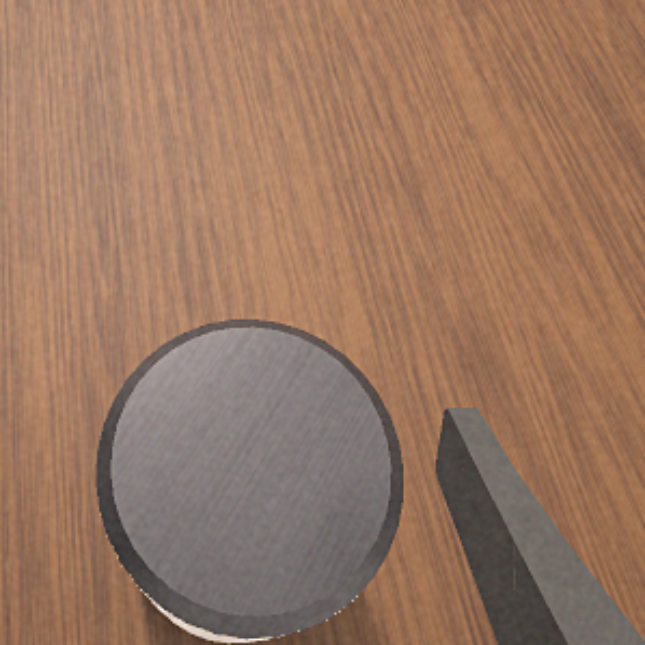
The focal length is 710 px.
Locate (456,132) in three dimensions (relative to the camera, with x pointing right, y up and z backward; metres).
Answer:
(0.068, 0.098, -0.364)

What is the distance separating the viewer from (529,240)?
0.343 meters

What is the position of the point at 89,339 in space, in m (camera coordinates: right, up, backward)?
(-0.098, -0.007, -0.290)

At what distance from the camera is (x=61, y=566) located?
0.256m

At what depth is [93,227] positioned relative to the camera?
311 millimetres

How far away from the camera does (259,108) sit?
352 millimetres

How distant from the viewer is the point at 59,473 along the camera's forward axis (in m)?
0.268

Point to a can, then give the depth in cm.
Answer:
(249, 479), 17.0 cm

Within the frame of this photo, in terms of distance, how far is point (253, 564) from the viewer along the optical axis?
0.163m

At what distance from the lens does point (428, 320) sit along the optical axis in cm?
31.8

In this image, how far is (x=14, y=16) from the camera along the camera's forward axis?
0.354 metres
